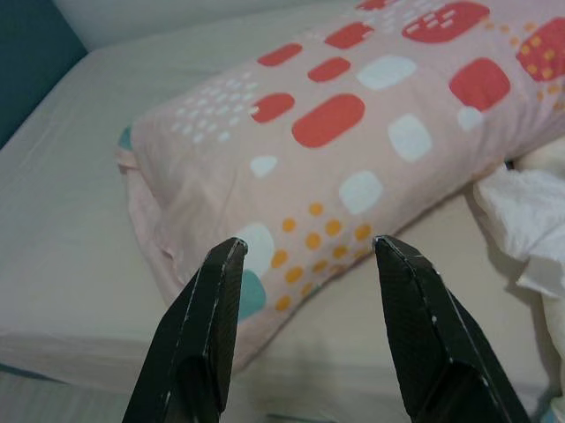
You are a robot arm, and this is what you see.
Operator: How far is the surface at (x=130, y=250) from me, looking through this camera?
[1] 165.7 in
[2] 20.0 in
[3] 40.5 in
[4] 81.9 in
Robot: 2
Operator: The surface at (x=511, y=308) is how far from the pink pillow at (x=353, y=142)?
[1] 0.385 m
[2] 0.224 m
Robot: 2
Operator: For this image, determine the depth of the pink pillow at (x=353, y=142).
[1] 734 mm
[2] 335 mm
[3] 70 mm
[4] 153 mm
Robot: 2
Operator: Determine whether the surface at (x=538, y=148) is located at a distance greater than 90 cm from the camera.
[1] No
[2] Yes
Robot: 1
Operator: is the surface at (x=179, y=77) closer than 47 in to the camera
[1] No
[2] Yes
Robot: 2
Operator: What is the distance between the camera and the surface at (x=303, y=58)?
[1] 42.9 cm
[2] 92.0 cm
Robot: 1
